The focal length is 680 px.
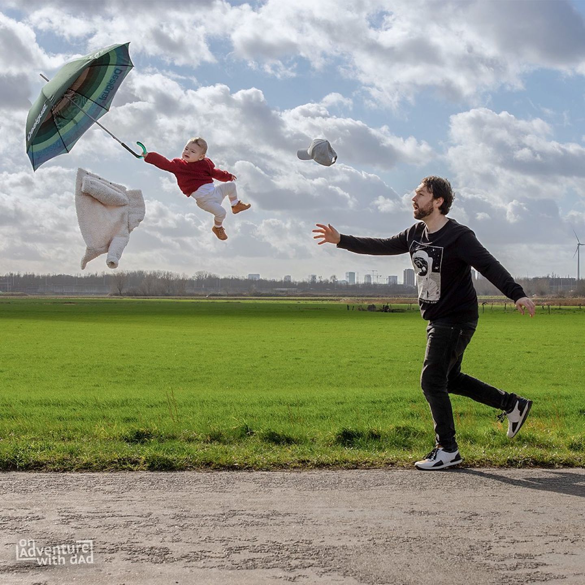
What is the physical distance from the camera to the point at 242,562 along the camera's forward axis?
4676mm

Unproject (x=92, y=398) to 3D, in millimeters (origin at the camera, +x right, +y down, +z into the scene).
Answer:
(-4843, 2562, 16391)

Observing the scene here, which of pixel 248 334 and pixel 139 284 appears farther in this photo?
pixel 248 334

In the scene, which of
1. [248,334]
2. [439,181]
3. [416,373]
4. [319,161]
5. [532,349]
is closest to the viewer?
[319,161]

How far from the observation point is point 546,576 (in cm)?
448

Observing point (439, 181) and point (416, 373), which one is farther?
point (416, 373)

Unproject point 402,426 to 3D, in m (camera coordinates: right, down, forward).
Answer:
(1.65, 2.02, 10.20)

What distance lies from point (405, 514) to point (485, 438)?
383 cm

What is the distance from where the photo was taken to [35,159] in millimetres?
5230

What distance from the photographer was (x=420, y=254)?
742cm

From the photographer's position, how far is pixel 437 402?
7.46 meters

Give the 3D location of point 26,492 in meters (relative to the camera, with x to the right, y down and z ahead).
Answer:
(-2.57, 1.93, 6.54)

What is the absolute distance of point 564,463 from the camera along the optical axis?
7789 millimetres

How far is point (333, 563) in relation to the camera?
4664 mm

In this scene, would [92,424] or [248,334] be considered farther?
[248,334]

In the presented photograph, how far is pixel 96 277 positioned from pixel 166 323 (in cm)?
6069

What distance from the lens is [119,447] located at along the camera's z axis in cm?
848

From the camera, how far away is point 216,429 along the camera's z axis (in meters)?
9.84

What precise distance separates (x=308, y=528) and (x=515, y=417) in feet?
11.4

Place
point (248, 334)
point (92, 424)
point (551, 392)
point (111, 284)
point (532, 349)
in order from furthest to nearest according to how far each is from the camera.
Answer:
point (248, 334), point (532, 349), point (551, 392), point (92, 424), point (111, 284)

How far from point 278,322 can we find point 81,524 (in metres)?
64.0

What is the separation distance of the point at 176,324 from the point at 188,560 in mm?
62384

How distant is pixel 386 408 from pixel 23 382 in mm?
14732
